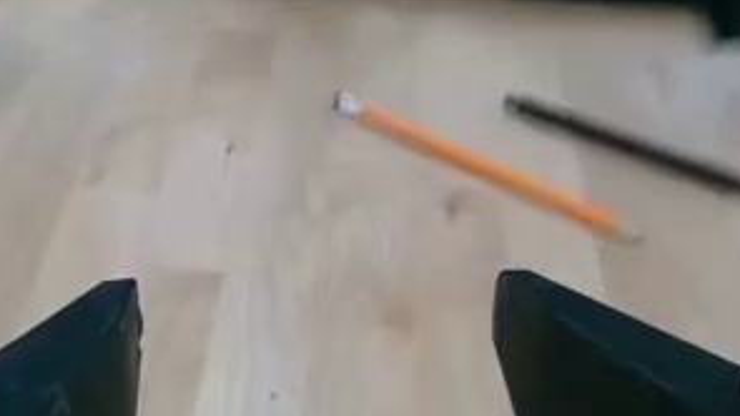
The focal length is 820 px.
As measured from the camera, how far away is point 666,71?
0.56 meters

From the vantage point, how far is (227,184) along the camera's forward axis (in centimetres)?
45.1

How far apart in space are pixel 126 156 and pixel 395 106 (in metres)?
0.17

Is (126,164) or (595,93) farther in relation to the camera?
(595,93)

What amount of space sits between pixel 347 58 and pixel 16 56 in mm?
224

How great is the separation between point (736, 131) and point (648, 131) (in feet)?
0.17

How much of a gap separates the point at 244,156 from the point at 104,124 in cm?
9.1

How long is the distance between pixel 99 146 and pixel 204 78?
0.09 metres

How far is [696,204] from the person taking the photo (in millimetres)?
476

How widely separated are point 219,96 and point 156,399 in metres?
0.22

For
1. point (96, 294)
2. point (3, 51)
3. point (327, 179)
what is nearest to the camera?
point (96, 294)

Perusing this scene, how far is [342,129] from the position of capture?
49.3cm

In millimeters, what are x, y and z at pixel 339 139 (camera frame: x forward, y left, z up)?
(486, 20, 41)

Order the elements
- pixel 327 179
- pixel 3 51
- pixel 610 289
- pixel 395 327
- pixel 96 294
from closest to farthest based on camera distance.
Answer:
pixel 96 294, pixel 395 327, pixel 610 289, pixel 327 179, pixel 3 51

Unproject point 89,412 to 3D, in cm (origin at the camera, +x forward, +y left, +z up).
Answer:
(8.0, 2.8, -2.1)

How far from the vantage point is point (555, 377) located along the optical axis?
9.4 centimetres

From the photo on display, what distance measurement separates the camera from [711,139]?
0.52 meters

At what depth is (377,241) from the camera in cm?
43.3

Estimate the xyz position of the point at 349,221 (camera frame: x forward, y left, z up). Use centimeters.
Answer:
(44.1, 1.3, -0.7)

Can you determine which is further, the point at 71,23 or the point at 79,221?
the point at 71,23

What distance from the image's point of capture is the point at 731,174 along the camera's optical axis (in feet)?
1.60

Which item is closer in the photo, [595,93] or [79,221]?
[79,221]

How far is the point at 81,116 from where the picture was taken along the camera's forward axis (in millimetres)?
479
